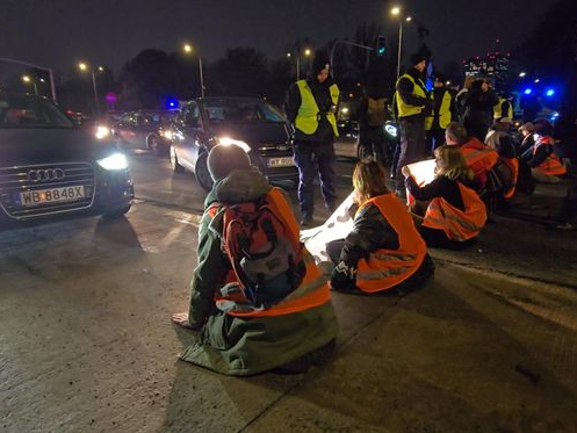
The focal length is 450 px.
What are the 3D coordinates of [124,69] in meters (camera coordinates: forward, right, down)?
(66.92, -24.80, -22.34)

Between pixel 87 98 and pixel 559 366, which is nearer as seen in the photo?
pixel 559 366

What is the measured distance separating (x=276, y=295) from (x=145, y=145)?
14.4 m

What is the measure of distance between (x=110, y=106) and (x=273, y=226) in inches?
1166

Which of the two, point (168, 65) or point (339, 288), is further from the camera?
point (168, 65)

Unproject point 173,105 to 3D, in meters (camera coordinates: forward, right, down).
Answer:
(20.30, -5.26, -5.10)

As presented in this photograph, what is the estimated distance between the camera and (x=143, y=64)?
63.6 m

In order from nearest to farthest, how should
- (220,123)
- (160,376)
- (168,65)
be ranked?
(160,376) < (220,123) < (168,65)

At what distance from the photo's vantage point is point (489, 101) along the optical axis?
6484mm

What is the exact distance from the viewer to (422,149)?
6.49 metres

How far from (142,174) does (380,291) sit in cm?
758

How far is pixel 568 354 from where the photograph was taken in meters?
2.53

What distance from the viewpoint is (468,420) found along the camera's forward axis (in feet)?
6.56

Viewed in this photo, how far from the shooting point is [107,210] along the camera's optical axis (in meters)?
4.61

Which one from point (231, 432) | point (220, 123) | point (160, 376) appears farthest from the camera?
point (220, 123)

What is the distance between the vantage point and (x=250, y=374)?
225 centimetres

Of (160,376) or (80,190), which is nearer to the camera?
(160,376)

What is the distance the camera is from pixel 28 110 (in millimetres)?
5394

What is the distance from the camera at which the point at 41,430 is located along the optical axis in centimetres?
193

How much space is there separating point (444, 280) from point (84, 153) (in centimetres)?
356

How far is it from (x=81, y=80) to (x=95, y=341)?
8130 centimetres

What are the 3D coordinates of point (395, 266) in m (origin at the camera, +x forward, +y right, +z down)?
(3.21, 0.76, 0.35)

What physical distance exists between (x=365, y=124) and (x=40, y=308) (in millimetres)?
5926
